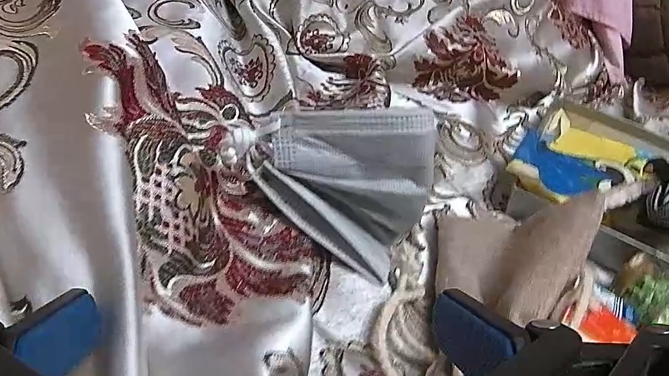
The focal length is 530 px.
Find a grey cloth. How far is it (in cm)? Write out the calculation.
Position in the image: (350, 176)
Edge pixels: (278, 126), (423, 208)
Size in pixels = √((423 - 278)² + (208 - 126)²) = 167 px
Actual size ≈ 8.5 cm
Distance from the camera = focal length × actual size / size in pixels = 530 × 8.5 / 167 = 27.0 cm
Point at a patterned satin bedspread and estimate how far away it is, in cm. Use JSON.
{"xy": [8, 138], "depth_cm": 17.6}
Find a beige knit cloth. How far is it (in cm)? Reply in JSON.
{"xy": [517, 268], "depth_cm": 23.6}
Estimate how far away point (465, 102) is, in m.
0.569
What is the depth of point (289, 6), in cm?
54.7
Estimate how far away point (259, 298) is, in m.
0.209
